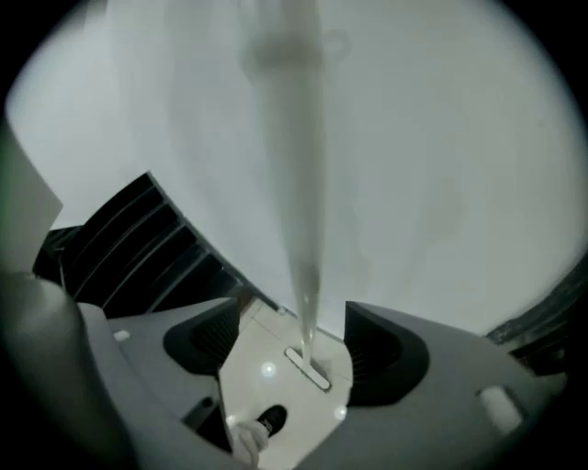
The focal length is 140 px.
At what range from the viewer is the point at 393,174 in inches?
3.09

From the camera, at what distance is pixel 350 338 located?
0.073 metres
